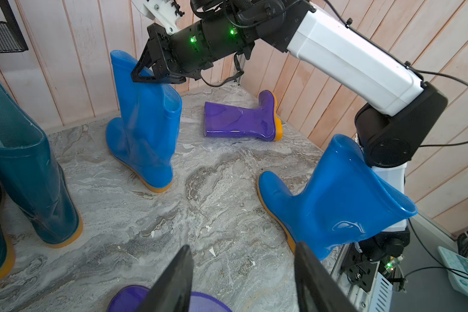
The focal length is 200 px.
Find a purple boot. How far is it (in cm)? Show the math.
Pixel: (229, 122)
Edge pixels: (205, 116), (276, 115)
Apparent size = sqrt((276 - 205)**2 + (116 - 115)**2) = 71 px
Physical size ~ 25.1 cm
Depth = focal length * physical size / apparent size = 200 * 25.1 / 71 = 70.7 cm
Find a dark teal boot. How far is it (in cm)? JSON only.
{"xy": [7, 135], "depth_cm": 20.4}
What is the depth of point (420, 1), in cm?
53.7
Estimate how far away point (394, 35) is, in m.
0.595
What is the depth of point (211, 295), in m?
0.379
